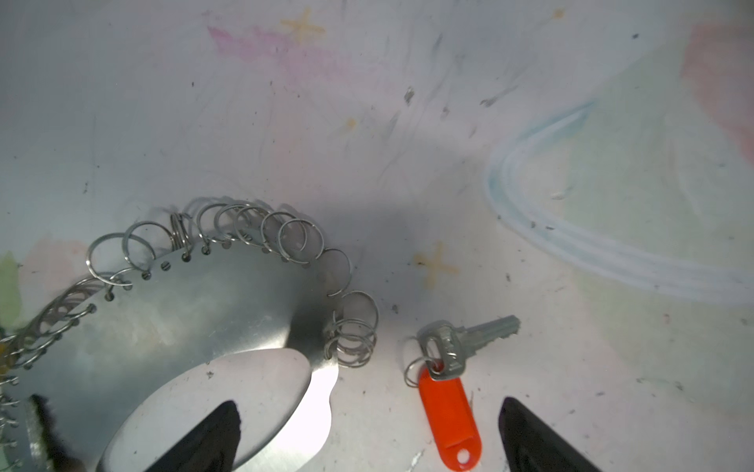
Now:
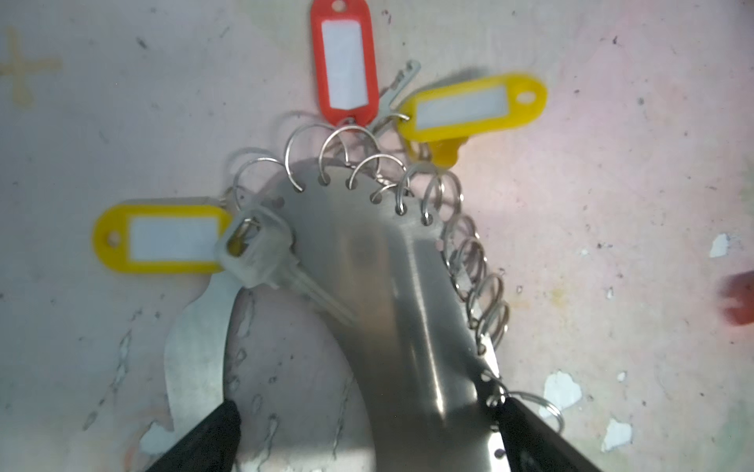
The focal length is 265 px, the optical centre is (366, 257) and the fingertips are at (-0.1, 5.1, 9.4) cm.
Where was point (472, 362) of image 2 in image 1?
out of view
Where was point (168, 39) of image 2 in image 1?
[523, 280]
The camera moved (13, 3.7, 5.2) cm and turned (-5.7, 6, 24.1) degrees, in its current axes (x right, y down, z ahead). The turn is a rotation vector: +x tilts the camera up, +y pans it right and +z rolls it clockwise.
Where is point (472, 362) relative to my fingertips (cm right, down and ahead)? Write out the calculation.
Same point in image 1: out of view, so can't triangulate
Depth ~ 10.2 cm
Right of the camera ~ 4.1 cm
Down from the camera ~ 3.7 cm
Offset = (right, down, depth) - fingertips = (4.1, 3.7, 10.2) - (-0.1, 5.1, 9.4) = (4.2, -1.4, 0.8) cm
Between the fingers? maybe
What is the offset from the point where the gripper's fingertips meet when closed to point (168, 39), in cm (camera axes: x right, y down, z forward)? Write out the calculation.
Same point in image 1: (523, 280)
Lens distortion: small
Without the rotation = (523, 280) rotated by (5.7, -6, -24.1) degrees = (480, 196)
Disparity in x = 480 - 168 = 312 px
Pixels from centre = 480 - 366 = 114 px
Depth = (focal length * move right - pixels from centre * move ahead) / disparity = (265 * 13 - 114 * 5.2) / 312 = (3445 - 592.8) / 312 = 2852.2 / 312 = 9.1 cm
Right of the camera ~ -6.8 cm
Down from the camera ~ -7.0 cm
Offset = (right, down, depth) - fingertips = (-6.8, -7.0, 9.1) - (-0.1, 5.1, 9.4) = (-6.7, -12.1, -0.3) cm
Between the fingers? no
